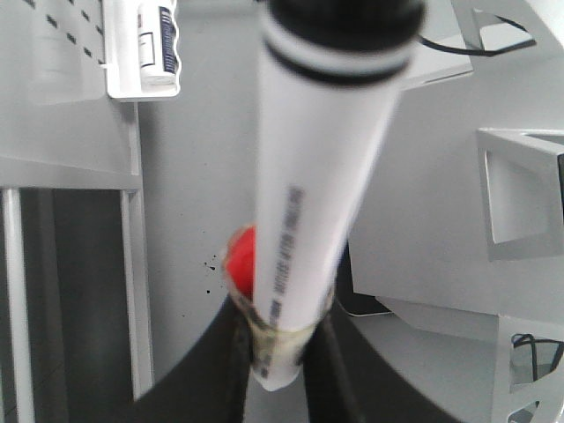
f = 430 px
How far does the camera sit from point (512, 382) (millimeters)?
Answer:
The camera is 444 mm from point (512, 382).
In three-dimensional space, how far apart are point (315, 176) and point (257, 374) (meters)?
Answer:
Around 0.071 m, point to point.
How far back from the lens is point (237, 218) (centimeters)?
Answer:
Roughly 101.3 cm.
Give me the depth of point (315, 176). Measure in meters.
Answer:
0.055 m or so.
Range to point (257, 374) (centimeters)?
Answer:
10.8 cm from the camera.
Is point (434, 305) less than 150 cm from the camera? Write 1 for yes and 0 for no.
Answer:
1
